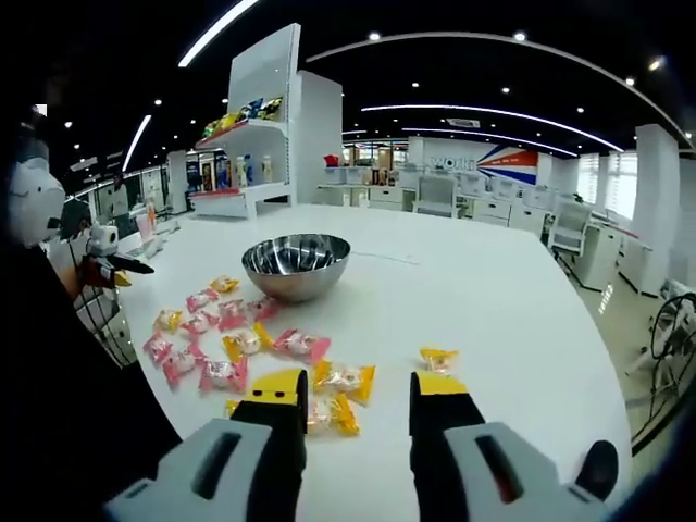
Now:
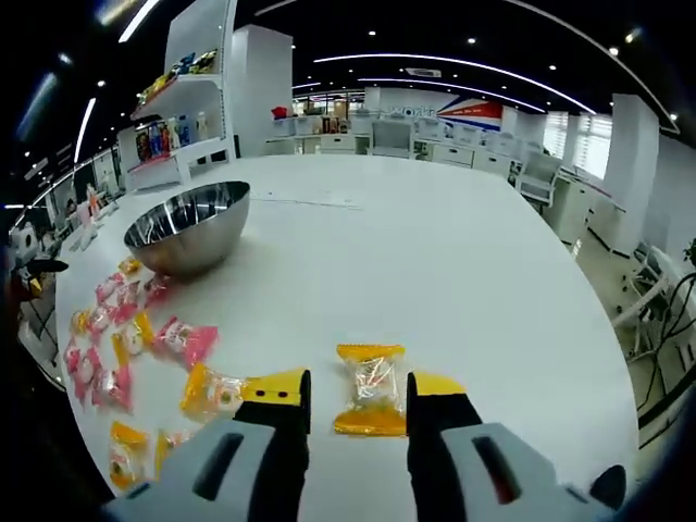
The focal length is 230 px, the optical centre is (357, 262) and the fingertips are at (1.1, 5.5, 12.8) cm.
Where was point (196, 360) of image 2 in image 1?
[317, 359]
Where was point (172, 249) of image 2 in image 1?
[292, 283]
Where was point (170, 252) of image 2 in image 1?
[289, 285]
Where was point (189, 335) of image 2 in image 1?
[313, 342]
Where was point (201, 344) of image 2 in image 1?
[320, 349]
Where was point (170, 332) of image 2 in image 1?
[294, 339]
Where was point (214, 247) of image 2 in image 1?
[321, 286]
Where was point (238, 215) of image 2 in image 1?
[341, 266]
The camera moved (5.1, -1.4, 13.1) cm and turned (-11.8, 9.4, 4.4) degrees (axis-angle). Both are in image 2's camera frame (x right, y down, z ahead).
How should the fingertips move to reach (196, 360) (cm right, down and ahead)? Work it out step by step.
In image 1: (317, 359)
Lens distortion: too large to triangulate
Estimated depth ~ 15.4 cm
Right of the camera ~ -14.4 cm
Down from the camera ~ 8.8 cm
From the fingertips = (right, down, depth) - fingertips = (-14.4, 8.8, 15.4) - (1.1, 5.5, 12.8) = (-15.5, 3.3, 2.6) cm
Between the fingers? no
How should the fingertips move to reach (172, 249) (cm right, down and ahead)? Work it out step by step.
In image 1: (292, 283)
Lens distortion: too large to triangulate
Estimated depth ~ 18.0 cm
Right of the camera ~ -19.1 cm
Down from the camera ~ -1.3 cm
From the fingertips = (right, down, depth) - fingertips = (-19.1, -1.3, 18.0) - (1.1, 5.5, 12.8) = (-20.2, -6.8, 5.2) cm
Between the fingers? no
